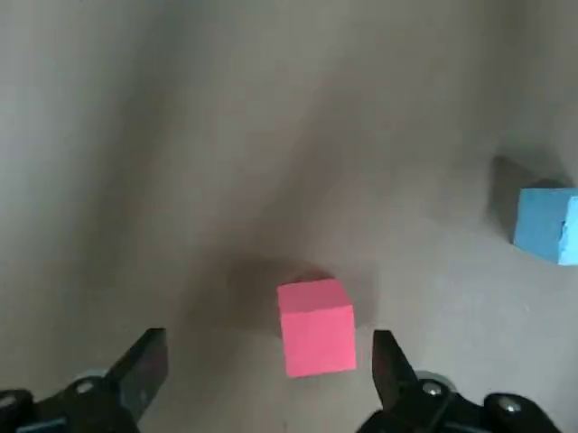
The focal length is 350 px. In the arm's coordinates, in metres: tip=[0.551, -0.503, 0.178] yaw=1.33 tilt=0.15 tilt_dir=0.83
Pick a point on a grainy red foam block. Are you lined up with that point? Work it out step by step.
Grainy red foam block: pixel (318, 322)
Going straight down, the gripper lands at: (259, 238)
Gap right in the picture ≈ 0.042 m
Gap up in the picture ≈ -0.054 m
Picture right, in the arm's axes = (cos(yaw), sin(yaw)) = (cos(1.33), sin(1.33)) = (0.238, 0.971)
Picture up, in the arm's axes = (-sin(yaw), cos(yaw)) = (-0.971, 0.238)
Move = gap right × picture right + gap up × picture up = 0.042 × (0.238, 0.971) + (-0.054) × (-0.971, 0.238) = (0.062, 0.028) m
Goal = tip + move = (0.551, -0.503) + (0.062, 0.028) = (0.613, -0.475) m
Length of the move = √(0.062² + 0.028²) = 0.068 m
Lined up (within 0.02 m)? 0.068 ≥ 0.02, so no
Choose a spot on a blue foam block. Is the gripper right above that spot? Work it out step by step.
Blue foam block: pixel (546, 225)
Going straight down, the gripper lands at: (259, 238)
Gap right in the picture ≈ 0.258 m
Gap up in the picture ≈ 0.012 m
Picture right, in the arm's axes = (cos(yaw), sin(yaw)) = (cos(1.33), sin(1.33)) = (0.238, 0.971)
Picture up, in the arm's axes = (-sin(yaw), cos(yaw)) = (-0.971, 0.238)
Move = gap right × picture right + gap up × picture up = 0.258 × (0.238, 0.971) + 0.012 × (-0.971, 0.238) = (0.050, 0.253) m
Goal = tip + move = (0.551, -0.503) + (0.050, 0.253) = (0.601, -0.250) m
Length of the move = √(0.050² + 0.253²) = 0.258 m
Lined up (within 0.02 m)? 0.258 ≥ 0.02, so no
